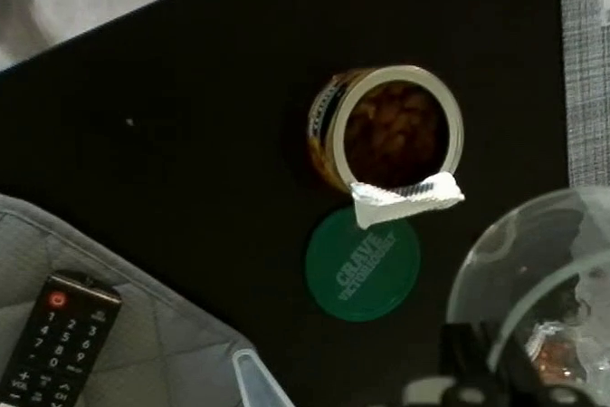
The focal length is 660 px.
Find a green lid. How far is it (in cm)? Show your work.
Location: (360, 259)
Opposite edges: (305, 254), (415, 279)
Span in the image = √((415 − 305)² + (279 − 254)²) = 113 px
Real span ≈ 8.7 cm
Distance = focal length × real span / span in the image = 660 × 8.7 / 113 = 50.8 cm
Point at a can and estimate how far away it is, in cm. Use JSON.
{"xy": [339, 96], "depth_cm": 39.6}
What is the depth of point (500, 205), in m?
0.51
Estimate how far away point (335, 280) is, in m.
0.48
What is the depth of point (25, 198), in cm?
39.6
